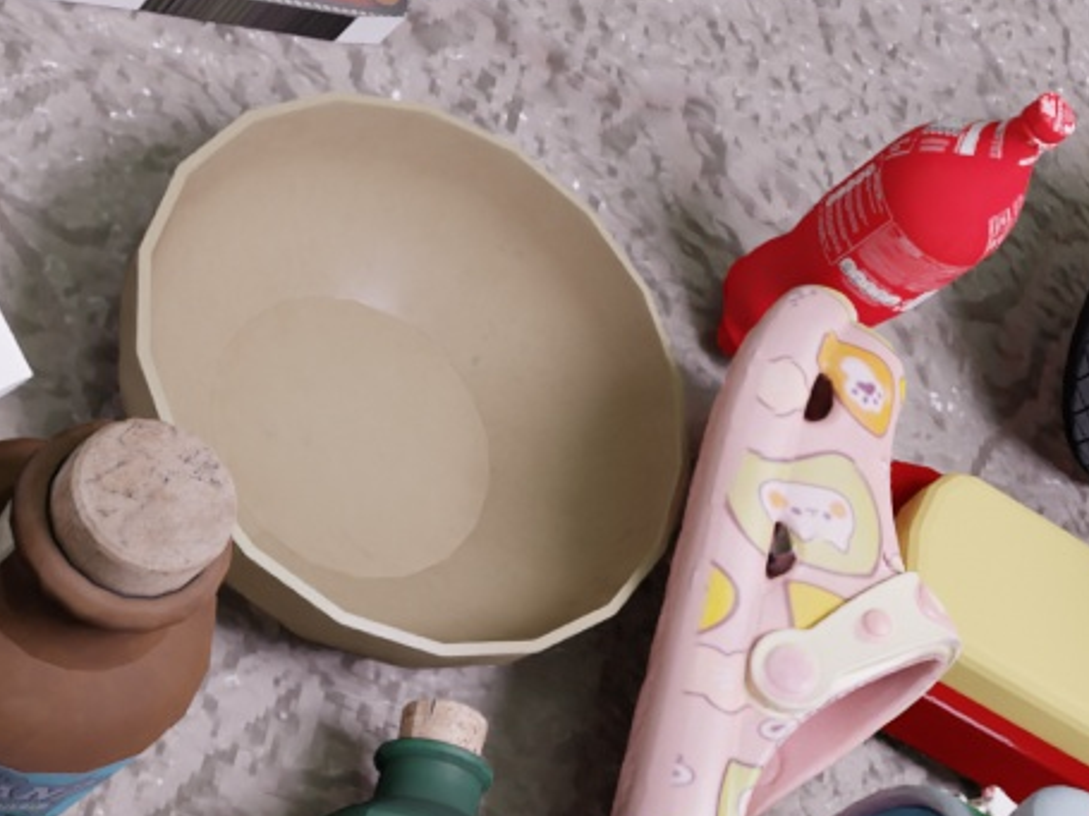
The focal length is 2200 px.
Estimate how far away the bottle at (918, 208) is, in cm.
63.1
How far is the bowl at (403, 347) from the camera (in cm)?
56.6
